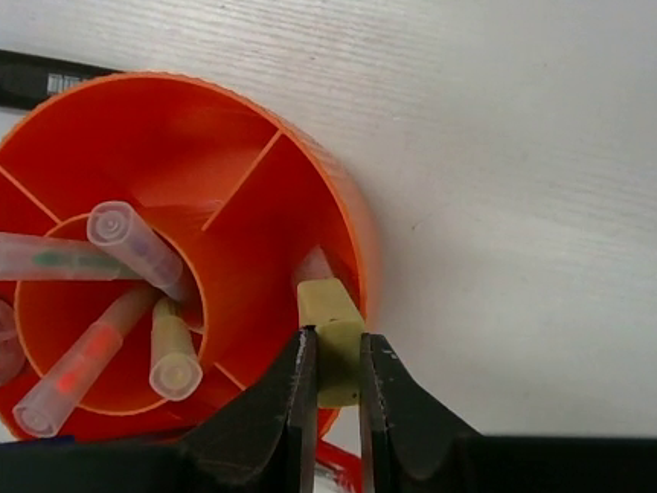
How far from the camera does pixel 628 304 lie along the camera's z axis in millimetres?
262

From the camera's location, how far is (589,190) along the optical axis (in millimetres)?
261

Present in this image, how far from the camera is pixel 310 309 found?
0.154 m

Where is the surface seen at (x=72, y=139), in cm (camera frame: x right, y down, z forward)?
(-9.3, -3.9, 21.9)

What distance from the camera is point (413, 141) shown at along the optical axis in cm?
27.2

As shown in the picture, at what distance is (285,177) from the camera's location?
8.32 inches

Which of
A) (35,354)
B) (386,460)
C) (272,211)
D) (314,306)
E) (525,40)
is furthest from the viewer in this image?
(525,40)

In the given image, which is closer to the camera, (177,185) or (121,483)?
(121,483)

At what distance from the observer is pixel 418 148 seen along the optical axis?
272 millimetres

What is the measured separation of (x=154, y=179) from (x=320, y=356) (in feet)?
0.522

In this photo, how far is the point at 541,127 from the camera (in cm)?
26.2

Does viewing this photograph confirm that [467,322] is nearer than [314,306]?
No

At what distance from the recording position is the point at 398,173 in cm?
27.4

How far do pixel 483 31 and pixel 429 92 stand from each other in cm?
3.5

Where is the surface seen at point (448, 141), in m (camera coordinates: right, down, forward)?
(0.054, -0.047, 0.270)

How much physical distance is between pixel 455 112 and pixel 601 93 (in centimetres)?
6.2

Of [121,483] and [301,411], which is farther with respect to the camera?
[301,411]

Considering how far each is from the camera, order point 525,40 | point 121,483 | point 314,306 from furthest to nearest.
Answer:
point 525,40 → point 314,306 → point 121,483

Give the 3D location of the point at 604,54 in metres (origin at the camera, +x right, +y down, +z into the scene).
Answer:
(0.118, -0.082, 0.255)

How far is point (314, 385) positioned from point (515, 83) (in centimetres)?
18.8

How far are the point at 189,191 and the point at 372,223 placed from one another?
8.6 cm

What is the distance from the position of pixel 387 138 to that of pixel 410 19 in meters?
0.053

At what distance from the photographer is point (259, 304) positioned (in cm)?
21.7
